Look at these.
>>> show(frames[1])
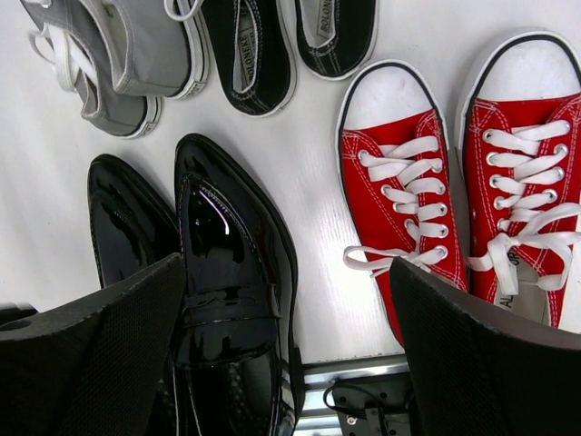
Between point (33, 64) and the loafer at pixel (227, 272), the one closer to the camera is the loafer at pixel (227, 272).
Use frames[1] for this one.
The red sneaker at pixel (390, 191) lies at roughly 27.0 centimetres from the camera.
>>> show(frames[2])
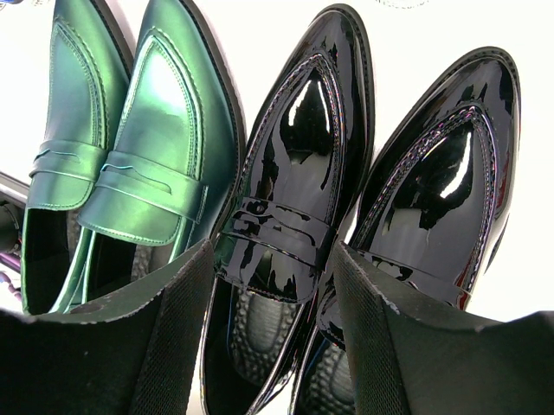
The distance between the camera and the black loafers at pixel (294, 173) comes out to 22.7 centimetres.
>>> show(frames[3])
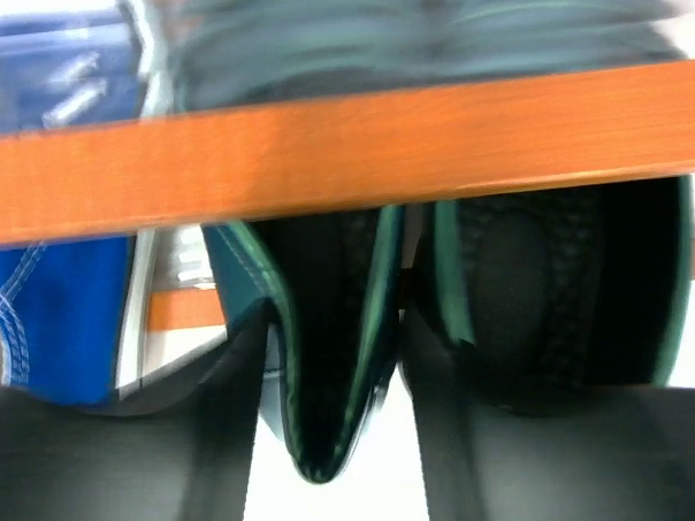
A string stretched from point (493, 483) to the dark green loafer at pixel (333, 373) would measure 7.2 centimetres.
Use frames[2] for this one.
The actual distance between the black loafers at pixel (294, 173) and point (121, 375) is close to 17.6 centimetres.
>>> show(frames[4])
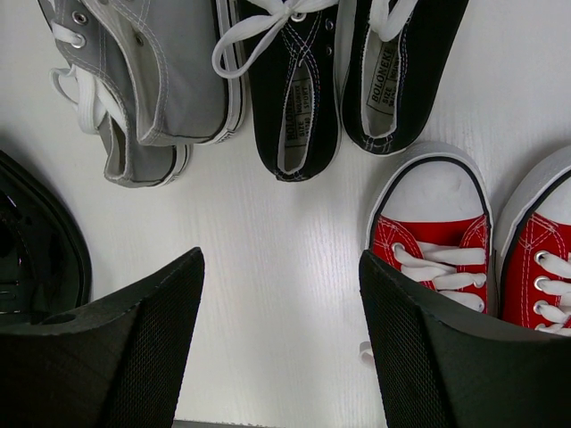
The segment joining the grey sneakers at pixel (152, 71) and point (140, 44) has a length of 2.8 centimetres.
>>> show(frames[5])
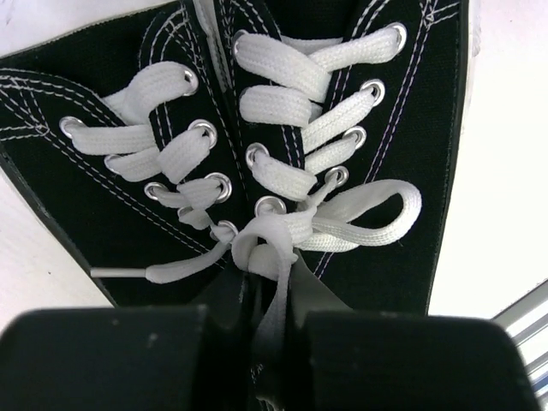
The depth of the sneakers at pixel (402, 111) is 11.6 centimetres.
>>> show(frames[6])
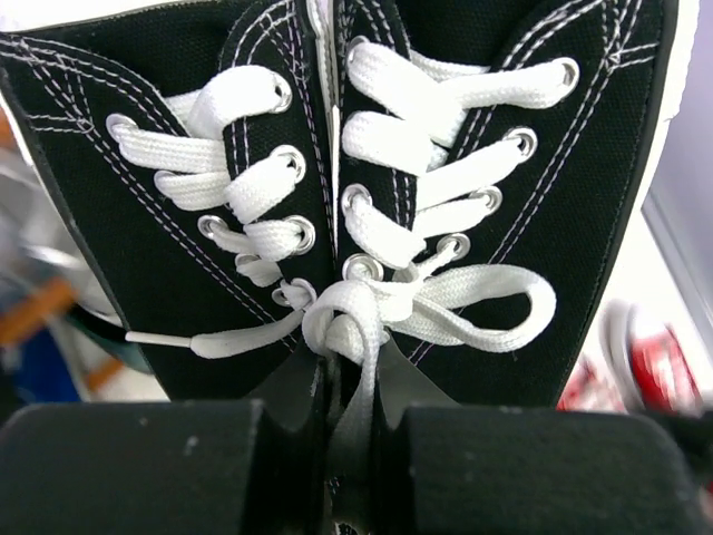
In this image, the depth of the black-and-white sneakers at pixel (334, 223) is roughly 11.5 centimetres.
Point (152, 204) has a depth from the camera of 12.6 centimetres.
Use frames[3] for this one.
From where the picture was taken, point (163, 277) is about 20.8 centimetres away.
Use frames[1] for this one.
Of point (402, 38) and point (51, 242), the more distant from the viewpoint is point (51, 242).
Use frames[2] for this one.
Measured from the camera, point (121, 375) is 6.4 centimetres away.
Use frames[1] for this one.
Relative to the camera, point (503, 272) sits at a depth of 24.5 centimetres.
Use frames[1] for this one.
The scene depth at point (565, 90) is 23.6 centimetres.
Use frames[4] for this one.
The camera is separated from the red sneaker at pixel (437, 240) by 23.7 centimetres.
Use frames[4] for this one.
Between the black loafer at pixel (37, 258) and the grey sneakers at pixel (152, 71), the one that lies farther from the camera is the black loafer.
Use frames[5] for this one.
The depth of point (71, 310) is 3.5 centimetres.
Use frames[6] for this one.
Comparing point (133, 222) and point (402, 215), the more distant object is point (133, 222).
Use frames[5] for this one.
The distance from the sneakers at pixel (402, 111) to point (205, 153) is 6.9 centimetres.
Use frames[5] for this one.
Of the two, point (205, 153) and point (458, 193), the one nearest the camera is point (205, 153).
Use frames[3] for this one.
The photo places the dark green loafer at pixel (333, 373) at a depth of 13.3 centimetres.
